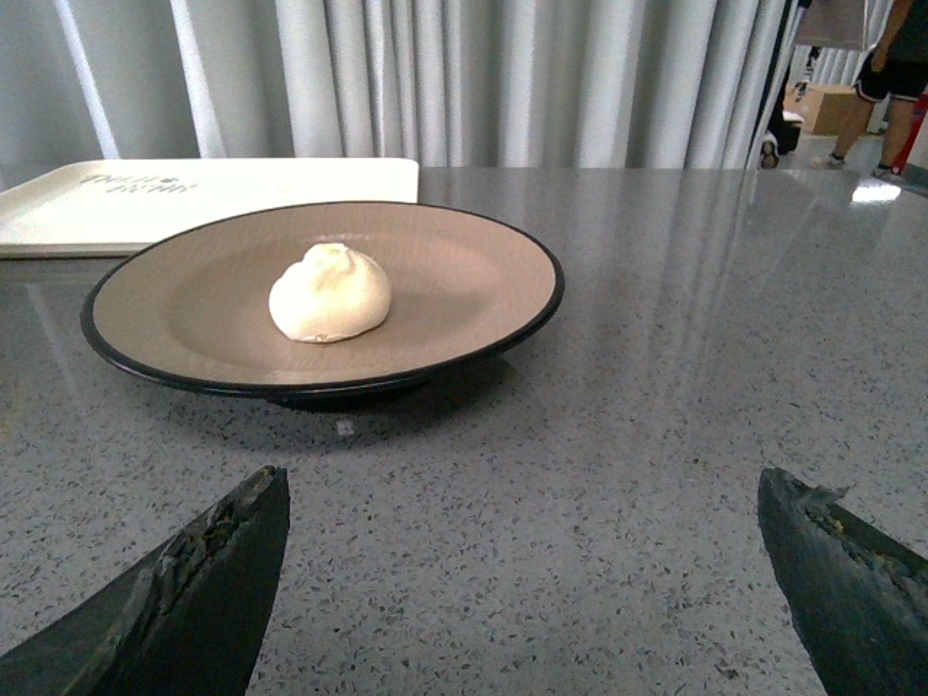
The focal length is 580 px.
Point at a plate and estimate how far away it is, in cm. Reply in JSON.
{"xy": [179, 315], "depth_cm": 27.1}
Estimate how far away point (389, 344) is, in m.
0.27
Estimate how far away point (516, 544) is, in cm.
20.0
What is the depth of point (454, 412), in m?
0.27
